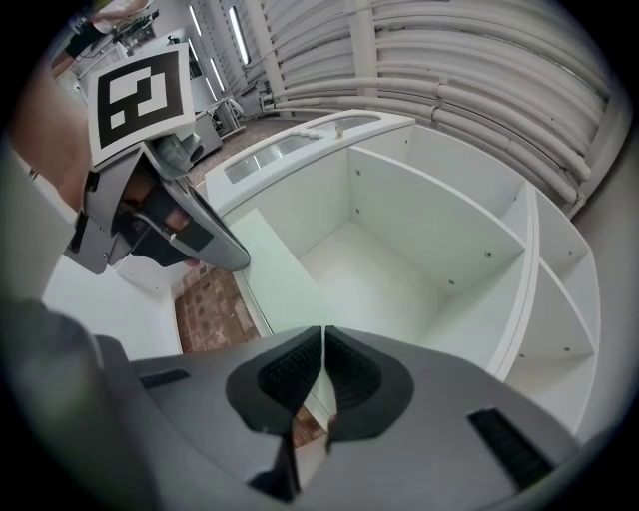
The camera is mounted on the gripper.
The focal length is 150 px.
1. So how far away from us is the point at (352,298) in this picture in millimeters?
366 mm.
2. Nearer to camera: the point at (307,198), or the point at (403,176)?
The point at (403,176).
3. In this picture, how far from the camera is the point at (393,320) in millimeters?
320 mm.
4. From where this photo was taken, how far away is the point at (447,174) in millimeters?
380 mm.
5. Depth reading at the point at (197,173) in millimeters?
1393 mm.
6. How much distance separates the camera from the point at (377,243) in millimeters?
433 mm.
